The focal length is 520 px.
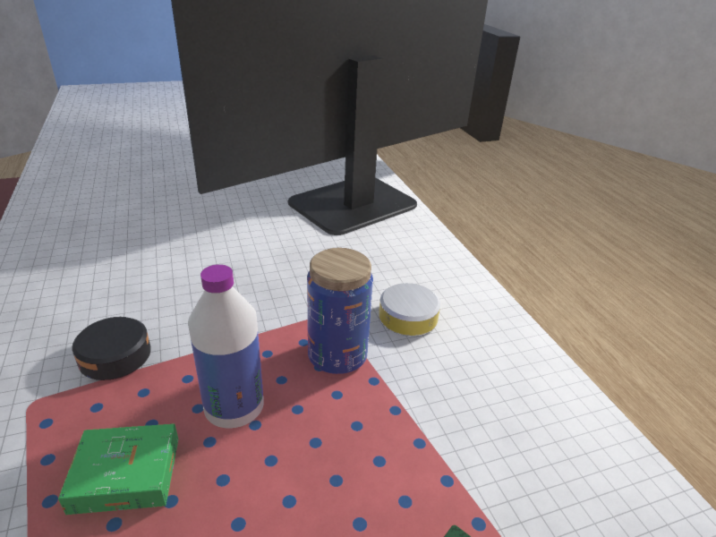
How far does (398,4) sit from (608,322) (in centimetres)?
129.9

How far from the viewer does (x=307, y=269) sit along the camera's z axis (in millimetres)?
832

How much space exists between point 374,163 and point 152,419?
1.960ft

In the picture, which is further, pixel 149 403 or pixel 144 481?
pixel 149 403

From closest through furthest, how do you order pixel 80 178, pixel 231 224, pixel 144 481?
pixel 144 481
pixel 231 224
pixel 80 178

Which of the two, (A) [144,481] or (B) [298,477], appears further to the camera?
(B) [298,477]

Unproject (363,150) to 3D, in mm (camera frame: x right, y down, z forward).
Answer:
(11, -214, 937)

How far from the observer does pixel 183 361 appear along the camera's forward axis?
65.1 centimetres

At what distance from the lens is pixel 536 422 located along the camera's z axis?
59.6cm

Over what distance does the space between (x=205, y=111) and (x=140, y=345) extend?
13.50 inches

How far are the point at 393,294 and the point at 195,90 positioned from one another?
15.64 inches

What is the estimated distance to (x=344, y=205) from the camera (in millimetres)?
1003

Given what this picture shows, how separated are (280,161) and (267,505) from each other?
0.551 meters

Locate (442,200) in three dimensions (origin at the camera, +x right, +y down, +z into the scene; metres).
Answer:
(0.395, -0.315, 2.406)

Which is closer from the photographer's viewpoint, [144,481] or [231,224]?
[144,481]

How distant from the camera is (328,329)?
1.963 ft

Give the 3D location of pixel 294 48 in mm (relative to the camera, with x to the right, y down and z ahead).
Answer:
(-96, -335, 785)

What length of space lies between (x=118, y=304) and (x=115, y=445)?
0.276 metres

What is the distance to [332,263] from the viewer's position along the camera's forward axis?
589 millimetres

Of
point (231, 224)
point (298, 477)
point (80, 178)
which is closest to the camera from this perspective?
point (298, 477)

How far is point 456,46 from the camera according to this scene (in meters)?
0.999

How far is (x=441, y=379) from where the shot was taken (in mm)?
645

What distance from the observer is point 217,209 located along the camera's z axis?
98.5 cm
